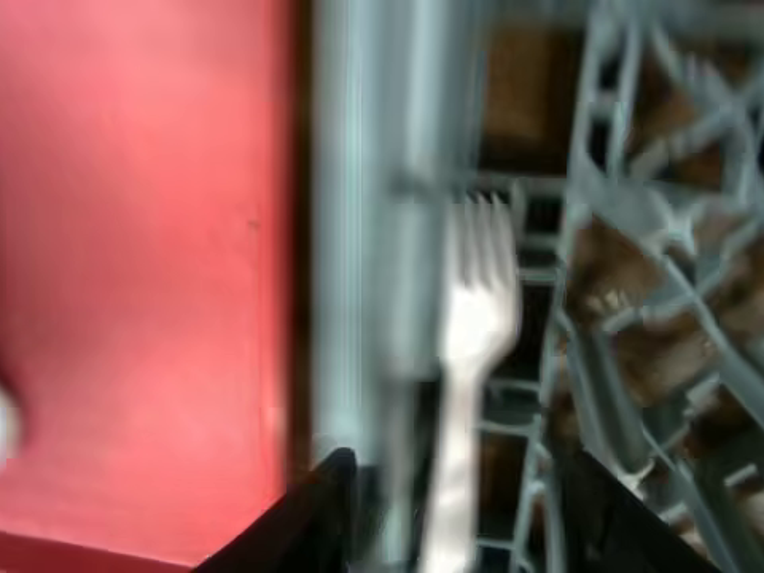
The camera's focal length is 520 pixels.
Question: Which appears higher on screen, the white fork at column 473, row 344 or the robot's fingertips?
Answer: The white fork at column 473, row 344.

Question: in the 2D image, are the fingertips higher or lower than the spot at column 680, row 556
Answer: Higher.

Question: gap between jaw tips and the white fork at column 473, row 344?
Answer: 5.6 cm.

